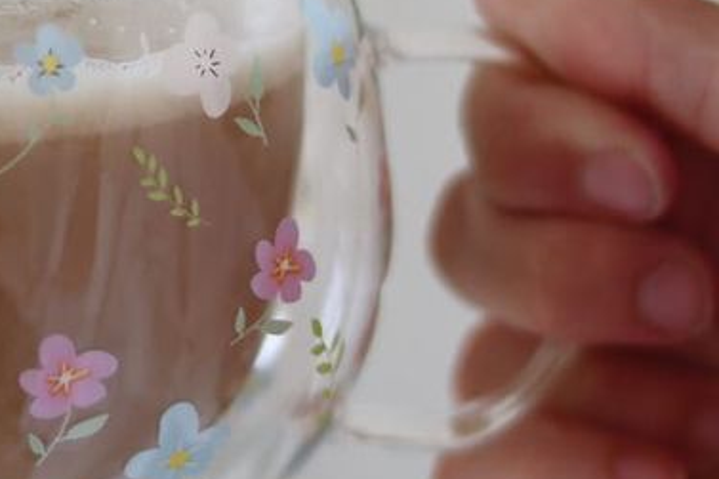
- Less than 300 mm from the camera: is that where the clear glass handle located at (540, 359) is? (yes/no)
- No.
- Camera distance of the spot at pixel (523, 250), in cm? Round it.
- About 46 cm from the camera.
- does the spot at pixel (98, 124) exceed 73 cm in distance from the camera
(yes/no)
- No.
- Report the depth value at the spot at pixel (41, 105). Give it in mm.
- 353 mm, roughly.
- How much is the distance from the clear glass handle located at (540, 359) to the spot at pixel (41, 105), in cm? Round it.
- 12 cm or so.
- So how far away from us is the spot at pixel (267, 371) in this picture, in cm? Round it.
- Its depth is about 38 cm.
